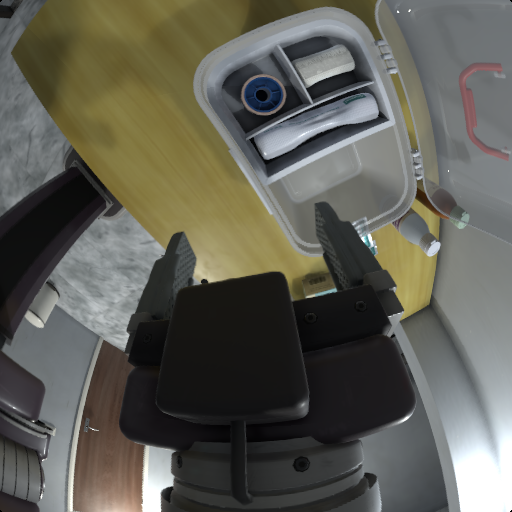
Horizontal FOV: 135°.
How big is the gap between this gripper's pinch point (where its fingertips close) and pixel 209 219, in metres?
0.176

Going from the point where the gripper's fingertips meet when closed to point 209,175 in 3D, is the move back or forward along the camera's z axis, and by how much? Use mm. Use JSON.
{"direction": "forward", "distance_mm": 117}

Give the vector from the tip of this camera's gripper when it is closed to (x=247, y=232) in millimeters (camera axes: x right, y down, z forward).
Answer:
(-10, -19, 179)

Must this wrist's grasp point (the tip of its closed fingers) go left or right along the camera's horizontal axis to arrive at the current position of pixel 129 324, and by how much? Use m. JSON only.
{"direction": "left", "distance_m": 0.058}

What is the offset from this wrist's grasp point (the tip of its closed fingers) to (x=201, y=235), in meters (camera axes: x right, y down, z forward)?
(-0.082, -0.015, 0.176)

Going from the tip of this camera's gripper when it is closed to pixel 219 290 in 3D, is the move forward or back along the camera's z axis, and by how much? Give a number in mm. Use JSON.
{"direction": "back", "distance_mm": 102}

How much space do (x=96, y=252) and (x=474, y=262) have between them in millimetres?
1744

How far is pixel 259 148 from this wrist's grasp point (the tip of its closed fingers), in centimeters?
7.7

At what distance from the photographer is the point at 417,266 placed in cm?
42.1

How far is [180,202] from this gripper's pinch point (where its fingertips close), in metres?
0.183

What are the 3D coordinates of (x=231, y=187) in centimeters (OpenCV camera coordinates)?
(-3.4, -9.4, 28.8)

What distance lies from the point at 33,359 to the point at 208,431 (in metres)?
2.364

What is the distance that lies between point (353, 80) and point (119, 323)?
2.219 metres

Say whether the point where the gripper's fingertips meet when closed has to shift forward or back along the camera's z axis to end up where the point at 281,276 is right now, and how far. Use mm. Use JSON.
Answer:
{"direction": "back", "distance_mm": 102}

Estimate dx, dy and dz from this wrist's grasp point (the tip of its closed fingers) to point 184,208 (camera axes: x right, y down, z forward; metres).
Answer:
(-0.101, -0.052, 0.144)

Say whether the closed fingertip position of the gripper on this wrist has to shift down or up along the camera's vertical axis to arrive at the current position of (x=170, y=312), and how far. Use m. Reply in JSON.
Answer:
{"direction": "down", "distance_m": 0.048}

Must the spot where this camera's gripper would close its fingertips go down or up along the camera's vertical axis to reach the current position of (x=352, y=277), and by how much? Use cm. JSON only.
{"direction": "down", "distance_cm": 2.7}

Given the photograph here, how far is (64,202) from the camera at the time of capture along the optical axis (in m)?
0.520

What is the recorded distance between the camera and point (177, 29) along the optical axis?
0.143m

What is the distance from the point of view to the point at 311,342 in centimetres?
6.1
